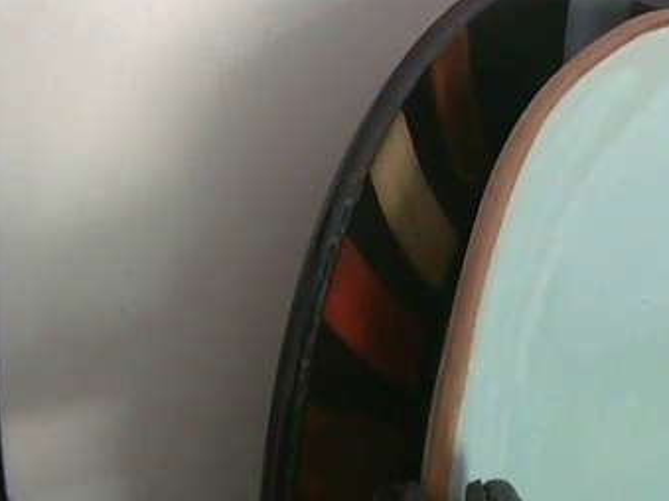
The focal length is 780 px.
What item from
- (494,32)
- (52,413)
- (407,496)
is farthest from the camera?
(494,32)

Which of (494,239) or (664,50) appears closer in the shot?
(494,239)

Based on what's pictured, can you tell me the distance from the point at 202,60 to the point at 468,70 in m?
0.044

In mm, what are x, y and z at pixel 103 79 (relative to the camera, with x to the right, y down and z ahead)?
(-34, -25, 118)

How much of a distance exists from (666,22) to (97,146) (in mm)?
102

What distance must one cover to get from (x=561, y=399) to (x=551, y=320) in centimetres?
1.4

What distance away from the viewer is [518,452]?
120 millimetres

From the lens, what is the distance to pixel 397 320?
0.110 meters

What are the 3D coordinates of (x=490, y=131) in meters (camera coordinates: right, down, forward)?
(0.026, -0.020, 0.126)

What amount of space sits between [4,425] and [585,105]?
3.89 inches

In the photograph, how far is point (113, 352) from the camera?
113mm

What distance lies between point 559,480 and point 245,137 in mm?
79

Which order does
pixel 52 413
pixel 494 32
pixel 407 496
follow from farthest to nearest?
pixel 494 32
pixel 52 413
pixel 407 496

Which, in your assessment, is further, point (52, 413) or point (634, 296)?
point (634, 296)

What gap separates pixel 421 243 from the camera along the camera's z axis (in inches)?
4.47

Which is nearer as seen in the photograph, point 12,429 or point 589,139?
point 12,429

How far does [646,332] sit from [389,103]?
76 millimetres

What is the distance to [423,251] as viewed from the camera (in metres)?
0.114

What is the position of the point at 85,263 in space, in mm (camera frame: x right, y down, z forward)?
(-34, 2, 113)

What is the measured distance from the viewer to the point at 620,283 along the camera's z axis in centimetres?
14.3

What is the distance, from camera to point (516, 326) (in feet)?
0.397

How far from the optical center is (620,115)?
5.37 inches

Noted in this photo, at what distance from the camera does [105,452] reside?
11.0 cm
